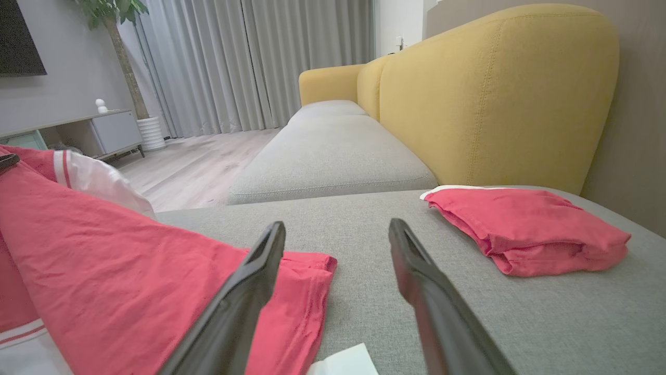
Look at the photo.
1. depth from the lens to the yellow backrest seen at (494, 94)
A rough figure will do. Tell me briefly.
Estimated at 49 cm.
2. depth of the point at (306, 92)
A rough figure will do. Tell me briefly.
Estimated at 261 cm.
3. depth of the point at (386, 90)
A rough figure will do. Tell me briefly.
Estimated at 130 cm.
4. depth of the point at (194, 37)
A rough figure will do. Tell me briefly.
Estimated at 305 cm.
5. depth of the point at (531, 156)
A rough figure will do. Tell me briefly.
Estimated at 53 cm.
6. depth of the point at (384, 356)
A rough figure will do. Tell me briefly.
Estimated at 19 cm.
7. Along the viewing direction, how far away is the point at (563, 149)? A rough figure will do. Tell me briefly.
Roughly 52 cm from the viewpoint.
